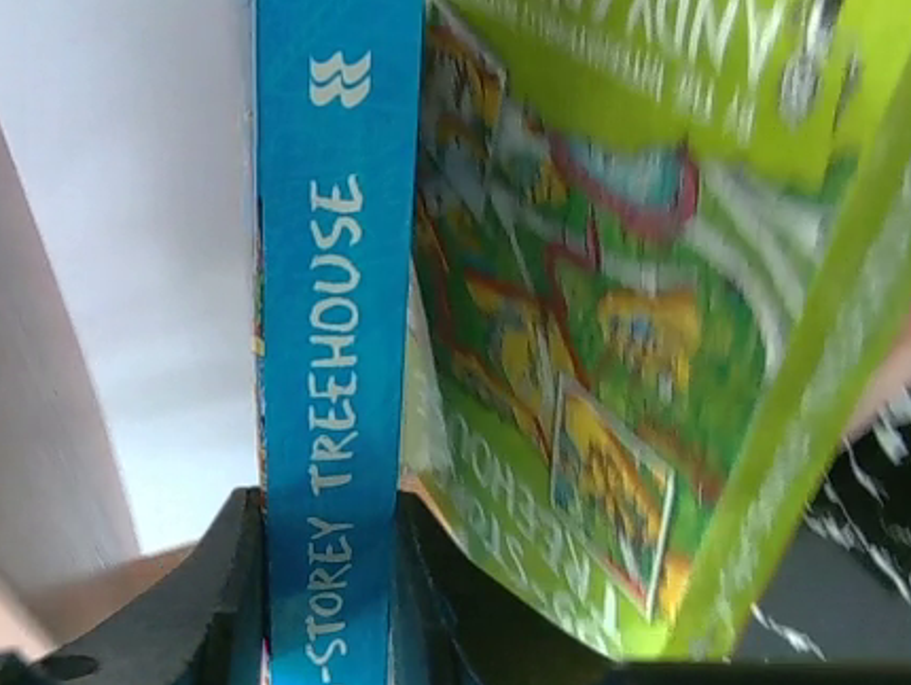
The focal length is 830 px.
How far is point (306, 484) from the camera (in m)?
0.12
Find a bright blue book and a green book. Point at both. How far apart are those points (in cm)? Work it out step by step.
Bright blue book: at (335, 26), depth ~ 9.8 cm
Green book: at (717, 107), depth ~ 11.4 cm
Offset in the image plane ~ 5.3 cm
Depth offset = 11.4 - 9.8 = 1.6 cm
Total distance = sqrt(offset in the image plane**2 + depth offset**2) = sqrt(5.3**2 + 1.6**2) = 5.5 cm
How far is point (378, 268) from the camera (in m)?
0.11
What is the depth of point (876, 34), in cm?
9.0
